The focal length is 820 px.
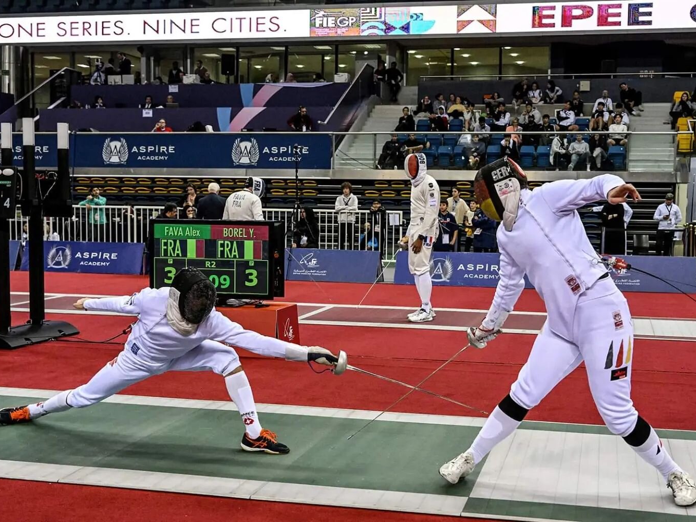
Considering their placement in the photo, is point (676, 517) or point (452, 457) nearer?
point (676, 517)

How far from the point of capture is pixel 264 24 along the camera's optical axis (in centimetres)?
2852

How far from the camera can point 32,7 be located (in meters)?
31.2

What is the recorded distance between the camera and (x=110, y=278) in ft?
55.0

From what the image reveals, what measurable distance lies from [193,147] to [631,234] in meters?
11.8

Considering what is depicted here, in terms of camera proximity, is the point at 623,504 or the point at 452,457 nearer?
the point at 623,504

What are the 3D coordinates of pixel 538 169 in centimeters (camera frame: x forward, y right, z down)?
(1994, 463, -222)

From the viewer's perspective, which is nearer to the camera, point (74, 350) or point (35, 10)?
point (74, 350)

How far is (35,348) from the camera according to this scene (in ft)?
29.7

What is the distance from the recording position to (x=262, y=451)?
536 cm

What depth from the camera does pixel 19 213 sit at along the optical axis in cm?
2042

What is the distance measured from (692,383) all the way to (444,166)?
13.8 m

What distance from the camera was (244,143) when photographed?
22454 mm

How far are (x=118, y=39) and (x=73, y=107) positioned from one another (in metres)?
3.84

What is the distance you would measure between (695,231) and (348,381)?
11.7 meters

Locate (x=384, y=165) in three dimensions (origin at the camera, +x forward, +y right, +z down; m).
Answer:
(21.33, 0.95, -2.48)

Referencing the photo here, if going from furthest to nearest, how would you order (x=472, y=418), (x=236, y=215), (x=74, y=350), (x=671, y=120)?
(x=671, y=120) > (x=236, y=215) > (x=74, y=350) > (x=472, y=418)

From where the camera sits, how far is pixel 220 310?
8.94m

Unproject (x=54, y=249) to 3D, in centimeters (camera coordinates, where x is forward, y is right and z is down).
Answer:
(1842, -660, -26)

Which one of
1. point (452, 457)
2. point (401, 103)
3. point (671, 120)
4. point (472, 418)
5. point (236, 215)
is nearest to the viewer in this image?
point (452, 457)

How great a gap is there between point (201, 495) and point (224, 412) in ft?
5.93

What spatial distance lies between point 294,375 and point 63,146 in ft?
13.1

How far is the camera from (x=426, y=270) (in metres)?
11.3
